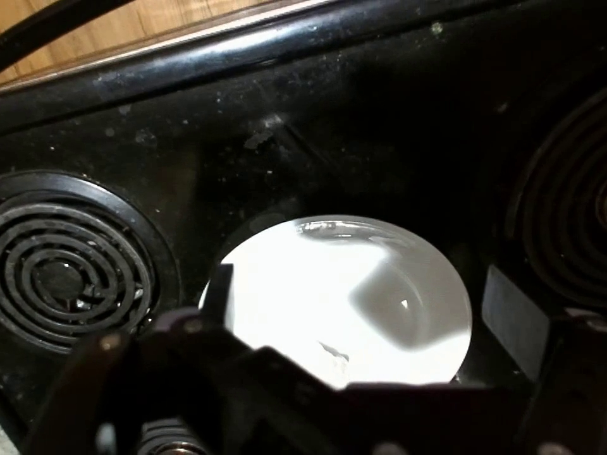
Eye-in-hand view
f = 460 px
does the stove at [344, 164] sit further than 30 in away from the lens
No.
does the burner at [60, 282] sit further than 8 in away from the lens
Yes.
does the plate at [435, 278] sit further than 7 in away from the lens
Yes.
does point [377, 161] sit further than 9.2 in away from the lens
Yes.
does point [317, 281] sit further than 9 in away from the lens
Yes.
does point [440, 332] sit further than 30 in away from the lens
No.
